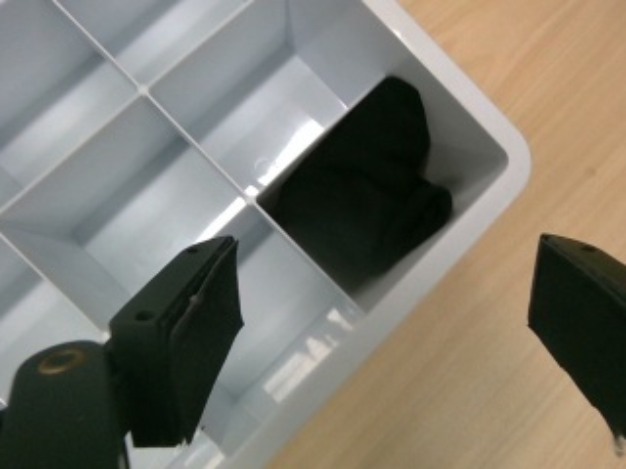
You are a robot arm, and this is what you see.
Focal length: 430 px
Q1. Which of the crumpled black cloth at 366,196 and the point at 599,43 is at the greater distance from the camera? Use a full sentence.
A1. Of the crumpled black cloth at 366,196 and the point at 599,43, the one sitting further away is the point at 599,43.

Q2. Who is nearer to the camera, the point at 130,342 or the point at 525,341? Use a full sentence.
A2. Of the point at 130,342 and the point at 525,341, the lower depth value goes to the point at 130,342.

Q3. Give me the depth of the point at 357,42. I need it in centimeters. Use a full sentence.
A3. The point at 357,42 sits 17.0 cm from the camera.

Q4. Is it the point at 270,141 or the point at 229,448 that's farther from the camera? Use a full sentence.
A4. Of the point at 270,141 and the point at 229,448, the more distant from the viewpoint is the point at 270,141.

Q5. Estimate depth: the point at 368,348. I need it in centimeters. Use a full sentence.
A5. The camera sees the point at 368,348 at a depth of 13.6 cm.

